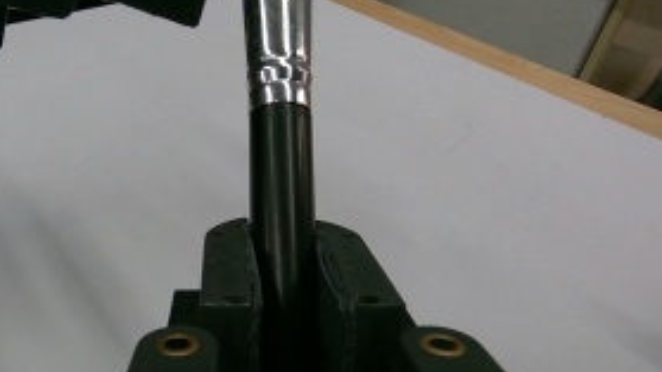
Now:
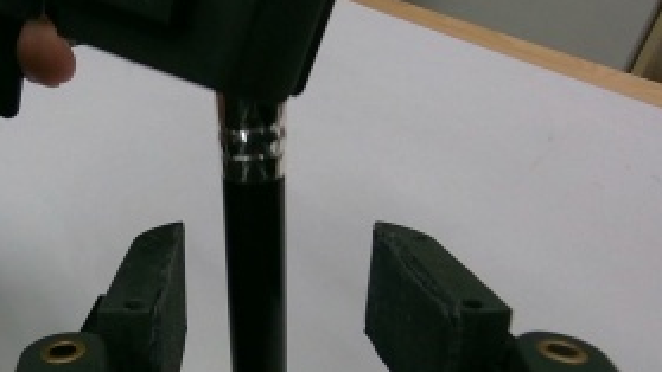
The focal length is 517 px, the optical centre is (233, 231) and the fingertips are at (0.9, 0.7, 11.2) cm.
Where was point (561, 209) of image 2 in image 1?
[467, 190]
